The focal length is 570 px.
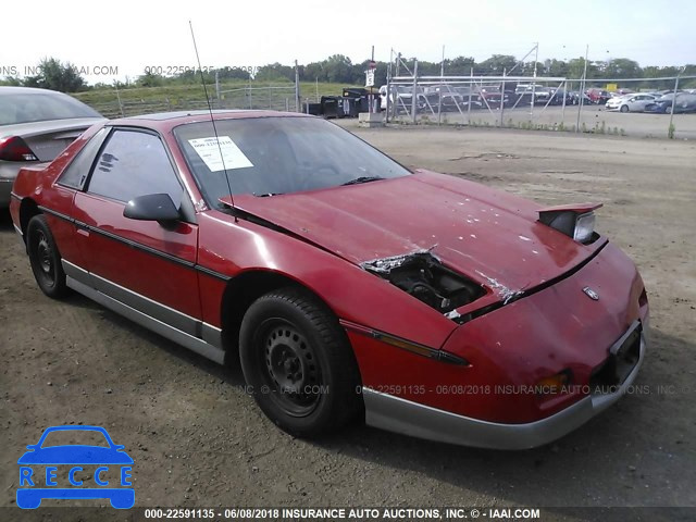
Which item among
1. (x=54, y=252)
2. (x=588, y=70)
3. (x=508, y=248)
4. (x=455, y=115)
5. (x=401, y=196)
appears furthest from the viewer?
(x=588, y=70)

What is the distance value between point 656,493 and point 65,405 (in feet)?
9.25

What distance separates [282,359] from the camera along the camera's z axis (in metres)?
2.65

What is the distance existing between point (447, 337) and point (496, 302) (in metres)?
0.29

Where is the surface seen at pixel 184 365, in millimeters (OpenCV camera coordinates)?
(-981, 629, 3404)

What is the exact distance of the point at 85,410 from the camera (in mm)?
2945

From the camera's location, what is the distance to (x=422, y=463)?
246 centimetres

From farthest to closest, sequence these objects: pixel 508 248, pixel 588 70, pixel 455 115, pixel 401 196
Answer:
pixel 588 70 → pixel 455 115 → pixel 401 196 → pixel 508 248

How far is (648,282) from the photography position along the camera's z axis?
4508 mm

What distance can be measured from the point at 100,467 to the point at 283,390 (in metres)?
0.87

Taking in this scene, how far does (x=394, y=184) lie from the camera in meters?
3.44

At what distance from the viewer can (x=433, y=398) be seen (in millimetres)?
2203

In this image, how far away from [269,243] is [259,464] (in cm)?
99

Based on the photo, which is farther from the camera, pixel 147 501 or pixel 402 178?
pixel 402 178

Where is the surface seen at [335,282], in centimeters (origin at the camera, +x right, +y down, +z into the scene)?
(-5, 9, 238)

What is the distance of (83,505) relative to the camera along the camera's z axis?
91.4 inches

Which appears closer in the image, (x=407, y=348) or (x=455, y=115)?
(x=407, y=348)

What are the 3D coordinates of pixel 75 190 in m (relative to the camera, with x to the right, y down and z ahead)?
(-1.83, -0.47, 3.82)

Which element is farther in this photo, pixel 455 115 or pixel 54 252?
pixel 455 115

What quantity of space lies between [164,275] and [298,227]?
929 millimetres

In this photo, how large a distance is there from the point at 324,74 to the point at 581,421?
61387mm

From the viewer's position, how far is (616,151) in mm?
13742

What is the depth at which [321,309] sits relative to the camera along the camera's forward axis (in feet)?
8.02
